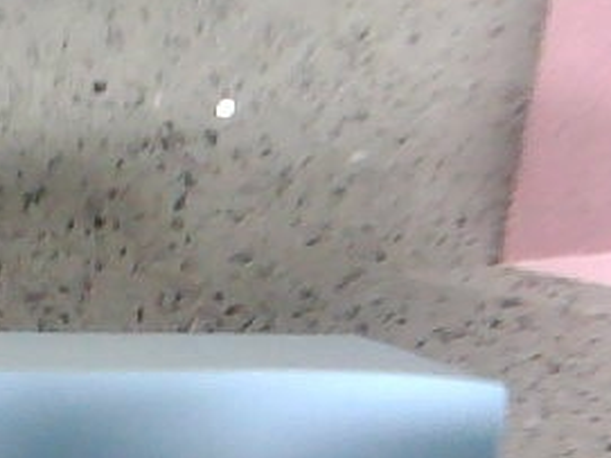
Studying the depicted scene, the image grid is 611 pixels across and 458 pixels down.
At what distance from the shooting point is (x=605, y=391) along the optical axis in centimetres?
24.3

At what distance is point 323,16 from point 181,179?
0.045 m

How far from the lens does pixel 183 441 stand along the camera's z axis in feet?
0.316

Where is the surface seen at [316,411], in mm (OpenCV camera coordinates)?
(1, 16, 99)

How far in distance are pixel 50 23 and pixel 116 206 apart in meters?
0.039

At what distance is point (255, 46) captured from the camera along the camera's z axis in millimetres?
230

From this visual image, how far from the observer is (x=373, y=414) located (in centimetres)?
10.0

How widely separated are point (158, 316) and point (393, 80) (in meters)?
0.070

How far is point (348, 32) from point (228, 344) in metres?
0.124

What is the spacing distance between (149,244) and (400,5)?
0.238 feet

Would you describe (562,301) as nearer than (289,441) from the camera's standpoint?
No

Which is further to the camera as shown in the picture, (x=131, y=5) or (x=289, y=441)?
(x=131, y=5)

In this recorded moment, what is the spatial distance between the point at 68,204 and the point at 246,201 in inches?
1.43

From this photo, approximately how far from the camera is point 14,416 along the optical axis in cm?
9.3

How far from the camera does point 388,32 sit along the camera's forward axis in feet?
0.778

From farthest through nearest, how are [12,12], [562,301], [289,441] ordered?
[562,301] → [12,12] → [289,441]

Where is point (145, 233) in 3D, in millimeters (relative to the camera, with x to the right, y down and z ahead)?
(-32, 1, 222)

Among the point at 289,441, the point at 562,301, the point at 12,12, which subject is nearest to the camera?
the point at 289,441

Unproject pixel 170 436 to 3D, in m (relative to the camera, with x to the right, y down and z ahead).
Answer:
(-0.012, 0.018, 0.096)

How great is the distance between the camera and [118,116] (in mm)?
222

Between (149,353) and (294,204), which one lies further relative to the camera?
(294,204)

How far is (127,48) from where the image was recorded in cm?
22.4

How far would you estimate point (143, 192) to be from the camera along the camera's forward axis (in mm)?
222
